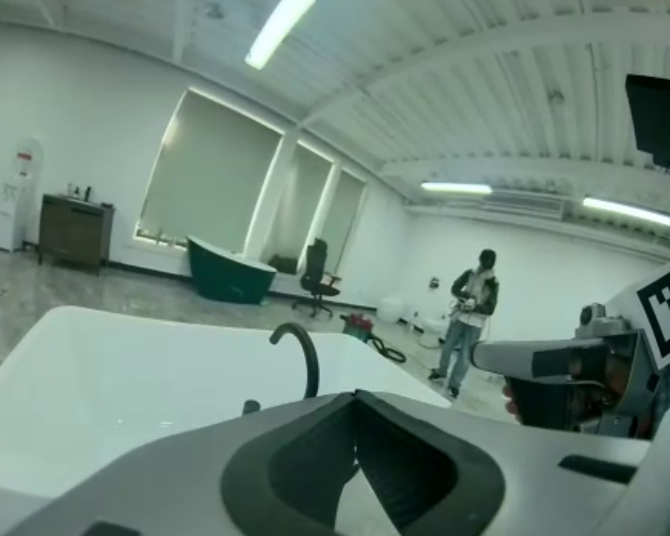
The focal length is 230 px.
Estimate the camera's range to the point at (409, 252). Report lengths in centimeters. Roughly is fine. 521 cm
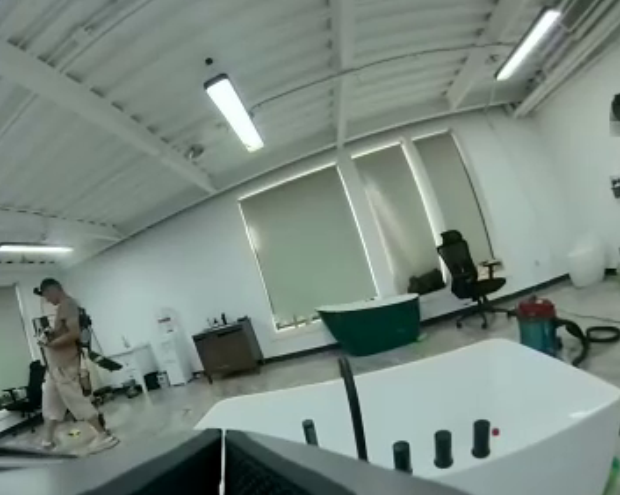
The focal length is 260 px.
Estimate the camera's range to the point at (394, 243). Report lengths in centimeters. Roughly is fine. 406 cm
